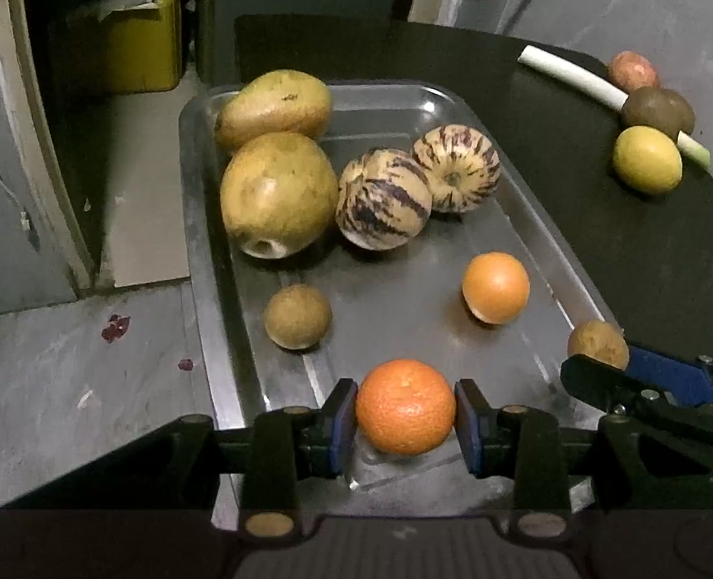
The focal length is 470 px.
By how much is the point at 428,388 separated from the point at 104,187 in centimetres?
132.4

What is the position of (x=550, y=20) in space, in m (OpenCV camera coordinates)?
(0.295, -0.425, 0.597)

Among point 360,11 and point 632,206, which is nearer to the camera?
point 632,206

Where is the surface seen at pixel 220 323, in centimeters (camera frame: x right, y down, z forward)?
(-5.7, 1.4, 18.9)

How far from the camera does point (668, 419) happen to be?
0.12 m

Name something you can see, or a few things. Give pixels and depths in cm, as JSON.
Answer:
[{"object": "loose orange", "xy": [496, 286], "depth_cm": 20.9}, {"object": "small brown fruit", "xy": [298, 317], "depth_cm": 18.8}, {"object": "mandarin", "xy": [405, 405], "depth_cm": 14.2}, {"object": "metal tray", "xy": [201, 245], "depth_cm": 21.0}]

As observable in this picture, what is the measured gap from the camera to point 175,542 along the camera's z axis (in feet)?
0.17

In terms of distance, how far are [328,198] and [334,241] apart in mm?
40

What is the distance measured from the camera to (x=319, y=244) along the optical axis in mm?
244

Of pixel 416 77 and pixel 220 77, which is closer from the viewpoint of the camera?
pixel 416 77

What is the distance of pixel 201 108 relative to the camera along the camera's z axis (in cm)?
27.1

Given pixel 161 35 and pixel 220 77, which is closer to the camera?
pixel 220 77

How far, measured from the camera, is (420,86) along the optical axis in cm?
32.8

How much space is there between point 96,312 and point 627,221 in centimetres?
108.9

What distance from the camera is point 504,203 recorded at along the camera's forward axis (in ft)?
0.92

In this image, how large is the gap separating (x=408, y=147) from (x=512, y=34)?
57.2cm

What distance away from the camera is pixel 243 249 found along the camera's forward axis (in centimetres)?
21.4

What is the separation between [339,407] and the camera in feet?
0.43
